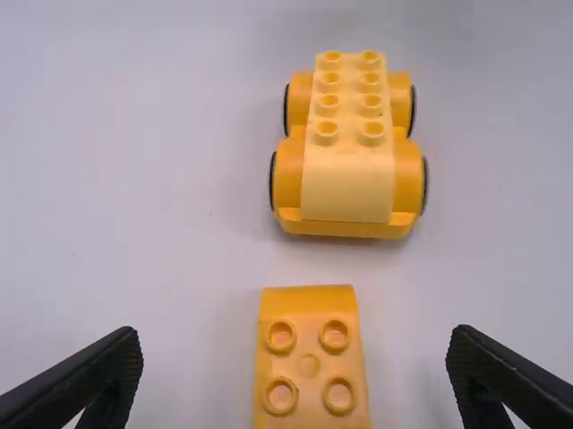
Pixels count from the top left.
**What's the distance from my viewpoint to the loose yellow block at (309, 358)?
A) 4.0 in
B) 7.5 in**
A) 4.0 in

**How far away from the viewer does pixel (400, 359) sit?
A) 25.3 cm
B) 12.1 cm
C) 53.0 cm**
B) 12.1 cm

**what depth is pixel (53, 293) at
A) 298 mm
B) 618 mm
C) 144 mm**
C) 144 mm

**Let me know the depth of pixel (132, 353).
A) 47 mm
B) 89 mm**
B) 89 mm

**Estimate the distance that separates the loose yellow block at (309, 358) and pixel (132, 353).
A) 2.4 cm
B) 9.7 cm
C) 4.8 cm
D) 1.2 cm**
C) 4.8 cm

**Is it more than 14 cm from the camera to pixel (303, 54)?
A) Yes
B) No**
A) Yes

